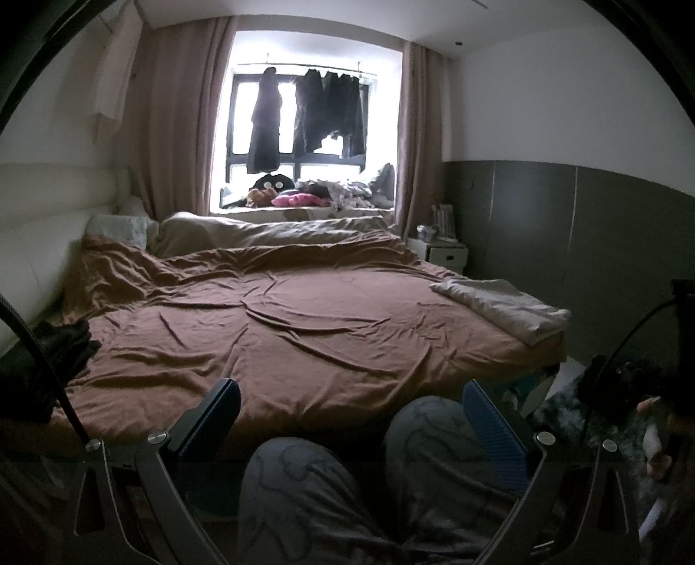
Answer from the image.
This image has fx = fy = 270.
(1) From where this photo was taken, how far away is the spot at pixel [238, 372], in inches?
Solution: 17.3
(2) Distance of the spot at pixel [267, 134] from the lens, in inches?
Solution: 72.1
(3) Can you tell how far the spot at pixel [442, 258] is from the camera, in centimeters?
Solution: 185.9
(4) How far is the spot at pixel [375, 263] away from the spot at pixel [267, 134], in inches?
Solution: 63.7
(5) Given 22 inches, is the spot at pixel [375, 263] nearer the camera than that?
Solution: no
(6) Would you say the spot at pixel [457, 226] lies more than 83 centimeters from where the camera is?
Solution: yes
